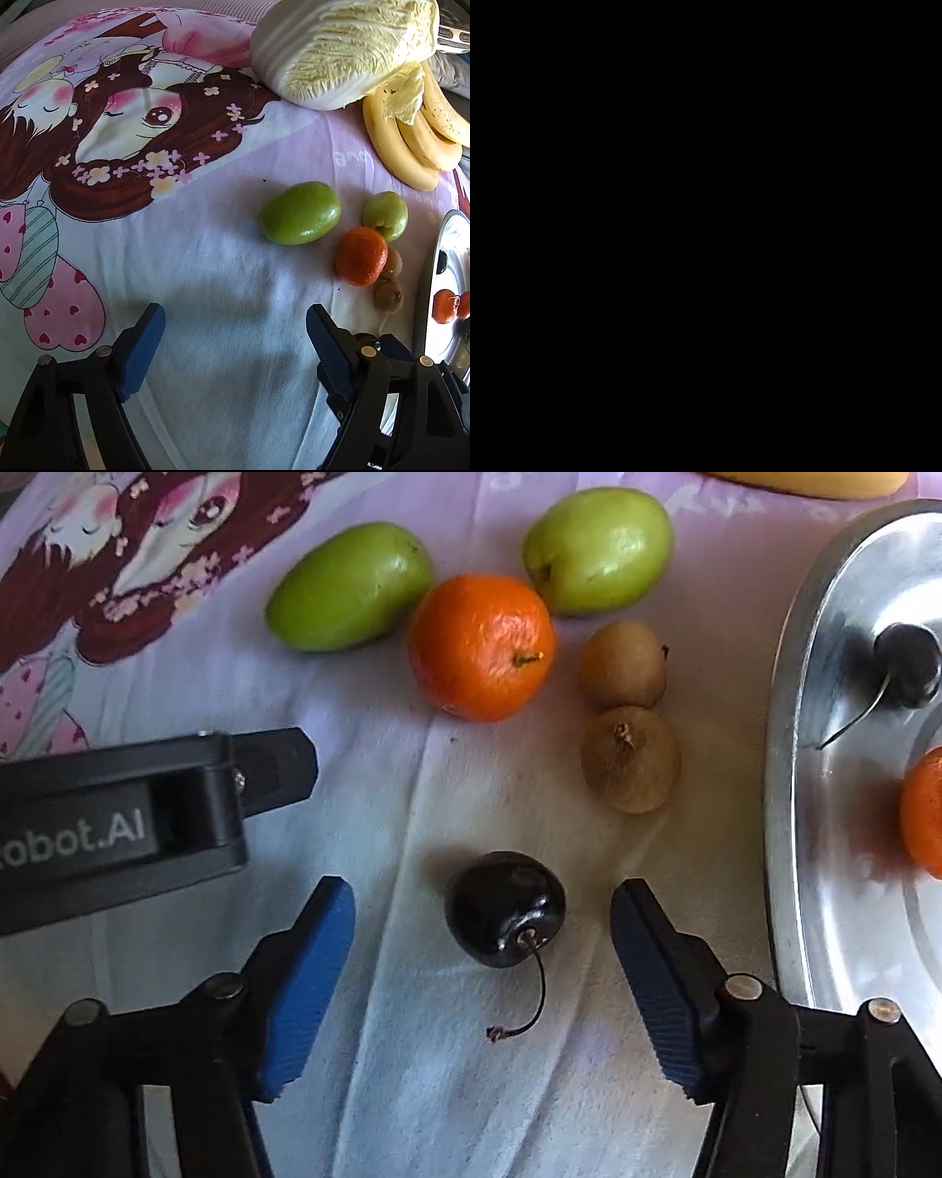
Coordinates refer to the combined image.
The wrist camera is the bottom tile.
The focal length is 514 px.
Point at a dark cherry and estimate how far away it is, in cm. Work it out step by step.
Pixel: (506, 906)
Opposite edges: (469, 956), (563, 923)
Apparent span = sqrt((563 - 469)^2 + (956 - 923)^2) = 100 px
Physical span: about 2.2 cm
Depth = focal length * physical span / apparent span = 514 * 2.2 / 100 = 11.3 cm
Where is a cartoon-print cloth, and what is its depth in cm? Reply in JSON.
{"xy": [134, 536], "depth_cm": 21.9}
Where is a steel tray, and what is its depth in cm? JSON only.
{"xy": [845, 911], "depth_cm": 10.6}
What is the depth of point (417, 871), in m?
0.13
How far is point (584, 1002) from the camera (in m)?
0.11
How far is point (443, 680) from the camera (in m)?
0.12
